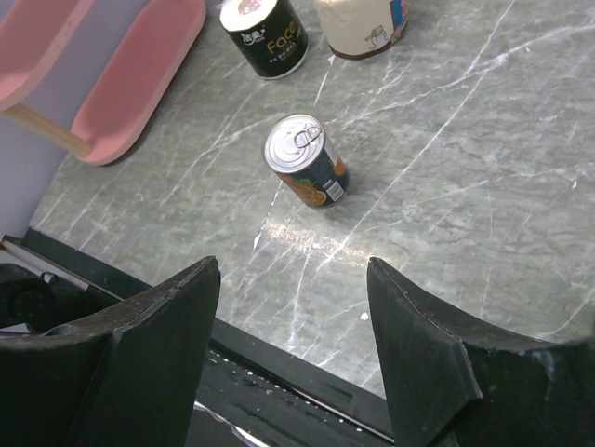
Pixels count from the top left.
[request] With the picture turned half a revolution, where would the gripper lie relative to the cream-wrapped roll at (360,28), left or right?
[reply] Right.
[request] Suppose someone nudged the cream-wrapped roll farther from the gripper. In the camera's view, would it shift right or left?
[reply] Right.
